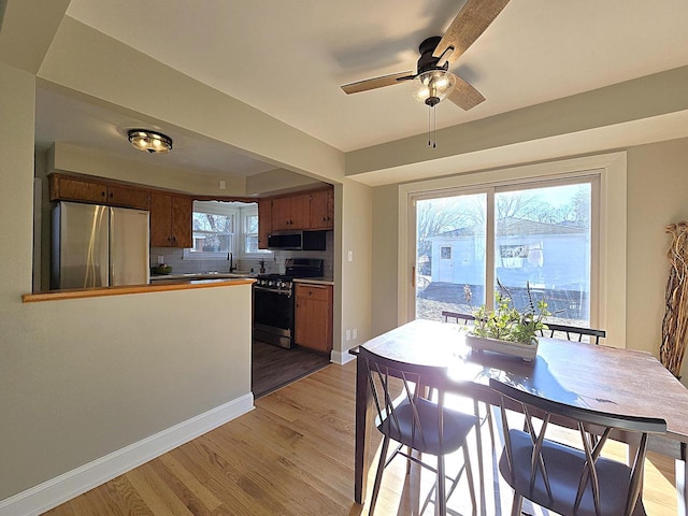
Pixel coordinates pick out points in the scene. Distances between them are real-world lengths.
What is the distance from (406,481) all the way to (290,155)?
2.66 metres

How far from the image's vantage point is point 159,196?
435cm

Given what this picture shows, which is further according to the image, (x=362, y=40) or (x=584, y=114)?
(x=584, y=114)

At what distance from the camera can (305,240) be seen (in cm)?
437

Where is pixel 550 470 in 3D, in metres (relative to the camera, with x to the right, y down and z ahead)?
(0.80, 0.82, 1.16)

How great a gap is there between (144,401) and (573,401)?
2301 mm

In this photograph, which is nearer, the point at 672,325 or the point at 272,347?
the point at 672,325

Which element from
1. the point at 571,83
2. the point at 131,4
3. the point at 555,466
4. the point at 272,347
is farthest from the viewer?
the point at 272,347

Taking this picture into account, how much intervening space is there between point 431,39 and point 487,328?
1638 millimetres

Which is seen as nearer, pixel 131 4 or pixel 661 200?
pixel 131 4

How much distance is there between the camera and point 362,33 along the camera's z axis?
167 cm

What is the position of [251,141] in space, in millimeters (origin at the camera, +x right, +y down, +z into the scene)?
(-768, -963, 2463)

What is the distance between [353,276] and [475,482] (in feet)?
7.73

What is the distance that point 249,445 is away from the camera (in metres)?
2.04

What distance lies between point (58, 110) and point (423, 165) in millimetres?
3367

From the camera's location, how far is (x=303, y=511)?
5.03 feet

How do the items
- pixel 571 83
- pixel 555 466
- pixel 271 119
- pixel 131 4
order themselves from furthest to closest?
pixel 271 119 → pixel 571 83 → pixel 131 4 → pixel 555 466

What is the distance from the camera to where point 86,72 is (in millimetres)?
1611

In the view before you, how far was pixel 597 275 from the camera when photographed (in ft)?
8.73

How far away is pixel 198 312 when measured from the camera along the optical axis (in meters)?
2.20

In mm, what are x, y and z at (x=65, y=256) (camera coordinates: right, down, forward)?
(-3021, -17, 3230)

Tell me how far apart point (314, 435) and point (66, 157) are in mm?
4007

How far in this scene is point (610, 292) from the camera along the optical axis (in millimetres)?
2578
